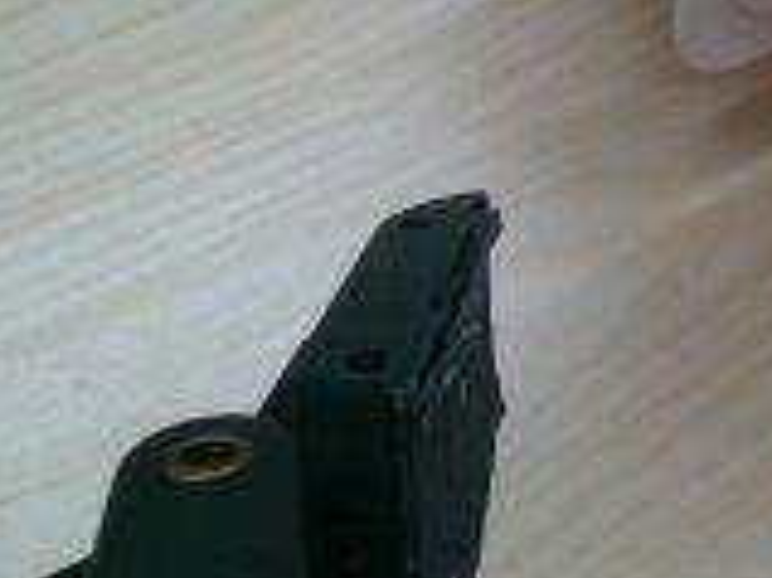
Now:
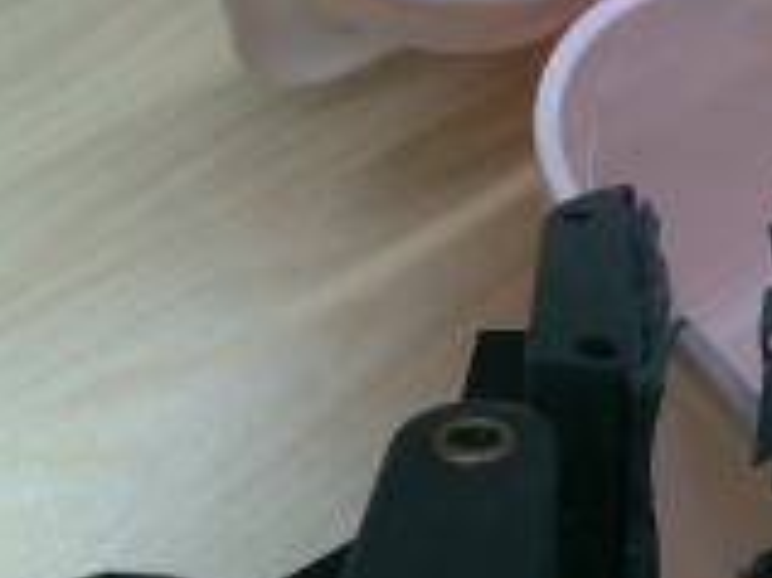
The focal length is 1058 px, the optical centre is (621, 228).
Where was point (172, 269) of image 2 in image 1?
[535, 158]
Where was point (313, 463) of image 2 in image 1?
[677, 356]
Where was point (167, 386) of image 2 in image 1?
[540, 268]
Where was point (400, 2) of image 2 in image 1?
out of view
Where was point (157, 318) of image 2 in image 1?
[526, 203]
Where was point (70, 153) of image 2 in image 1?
[430, 35]
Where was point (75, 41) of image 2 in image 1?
out of view
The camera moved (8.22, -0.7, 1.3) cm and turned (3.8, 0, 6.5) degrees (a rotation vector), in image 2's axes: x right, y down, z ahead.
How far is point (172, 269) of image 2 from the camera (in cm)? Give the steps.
In image 1: (535, 158)
Lens distortion: small
With the camera's turn undone = (535, 158) rotated by (-3.8, 0, -6.5) degrees = (532, 238)
Disparity in x = 532 - 172 = 360 px
Pixels from centre = 532 - 621 = -89 px
Depth = (focal length * move right - pixels from centre * move ahead) / disparity = (1058 * 8.22 - (-89) * 1.3) / 360 = (8696.76 - (-115.7)) / 360 = 8812.46 / 360 = 24.5 cm
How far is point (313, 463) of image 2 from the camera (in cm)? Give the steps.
In image 1: (677, 356)
Lens distortion: small
With the camera's turn undone = (677, 356) rotated by (-3.8, 0, -6.5) degrees = (696, 420)
Disparity in x = 696 - 313 = 383 px
Pixels from centre = 696 - 621 = 75 px
Depth = (focal length * move right - pixels from centre * move ahead) / disparity = (1058 * 8.22 - 75 * 1.3) / 383 = (8696.76 - 97.5) / 383 = 8599.26 / 383 = 22.5 cm
